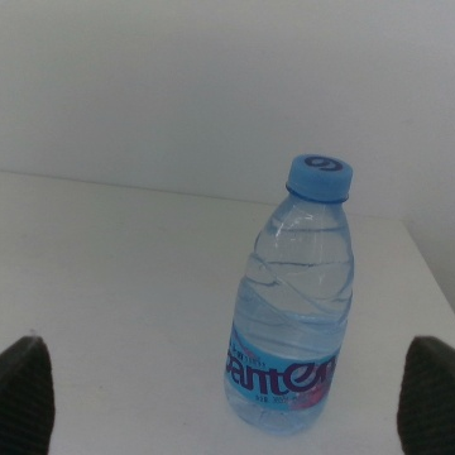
The round blue cap seen at column 320, row 176 is at a depth of 281 millimetres.
The true width of the round blue cap seen at column 320, row 176 is 30 millimetres.
